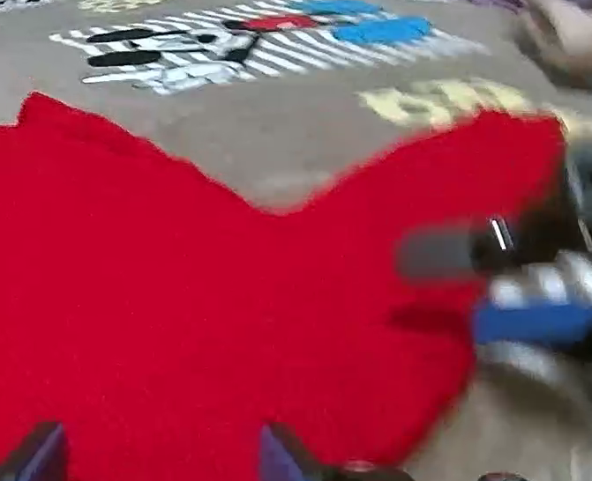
Quick one: depth of the spot at pixel (217, 30)? Give it in inches.
26.2 inches.
Give me the depth of the cartoon-print bed at (251, 132). Give it in inches.
16.2 inches.
Using depth, how far is the flat red sweater at (29, 317) from the cartoon-print bed at (251, 132)? Give it in inches.
8.7 inches.
Need the closer of the flat red sweater at (29, 317) and the spot at pixel (423, 122) to the camera.
The flat red sweater at (29, 317).
Check whether the distance from the camera to the spot at pixel (228, 439) is below 12 inches. Yes or no?
Yes.
Camera-wise, the spot at pixel (0, 433) or the spot at pixel (222, 273), which is closer?
The spot at pixel (0, 433).
please estimate depth for the spot at pixel (591, 75)
Give it in inches.
19.8 inches.
Camera-to-spot at pixel (453, 305) range? Give it in inches.
9.6 inches.
